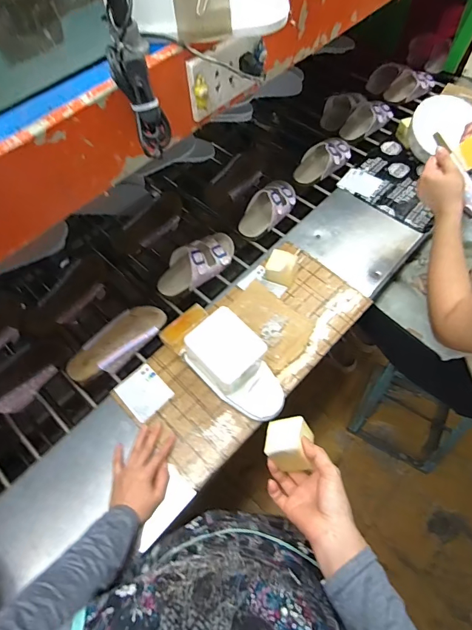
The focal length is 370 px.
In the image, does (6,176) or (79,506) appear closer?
(6,176)

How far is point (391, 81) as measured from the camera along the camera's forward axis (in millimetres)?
1215

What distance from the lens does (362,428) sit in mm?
1426

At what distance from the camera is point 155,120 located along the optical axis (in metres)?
0.381

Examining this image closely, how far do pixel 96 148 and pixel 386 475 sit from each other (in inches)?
55.47

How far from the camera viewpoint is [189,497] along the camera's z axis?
2.019ft

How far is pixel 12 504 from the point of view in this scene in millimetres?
617

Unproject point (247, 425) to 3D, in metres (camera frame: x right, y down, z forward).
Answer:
(0.020, 0.194, 0.658)

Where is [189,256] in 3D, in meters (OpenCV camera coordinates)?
(-0.104, -0.131, 0.835)

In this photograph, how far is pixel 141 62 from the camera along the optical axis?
34.6 centimetres

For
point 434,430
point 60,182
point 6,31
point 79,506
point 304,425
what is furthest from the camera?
point 434,430

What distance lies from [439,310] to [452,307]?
2.3 cm

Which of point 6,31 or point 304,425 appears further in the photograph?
point 304,425

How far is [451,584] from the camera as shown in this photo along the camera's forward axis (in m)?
1.208

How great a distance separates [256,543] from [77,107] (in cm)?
48.7

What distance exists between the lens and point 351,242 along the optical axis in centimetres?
87.2

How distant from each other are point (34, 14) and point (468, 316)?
696 millimetres

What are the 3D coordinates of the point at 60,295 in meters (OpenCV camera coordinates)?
(-0.393, -0.043, 0.837)

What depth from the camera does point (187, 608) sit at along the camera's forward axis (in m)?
0.252

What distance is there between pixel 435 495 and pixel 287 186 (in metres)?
1.179

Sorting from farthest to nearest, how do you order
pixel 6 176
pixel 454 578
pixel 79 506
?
pixel 454 578, pixel 79 506, pixel 6 176

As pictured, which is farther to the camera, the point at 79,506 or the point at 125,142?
the point at 79,506

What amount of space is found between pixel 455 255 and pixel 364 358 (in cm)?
90.9
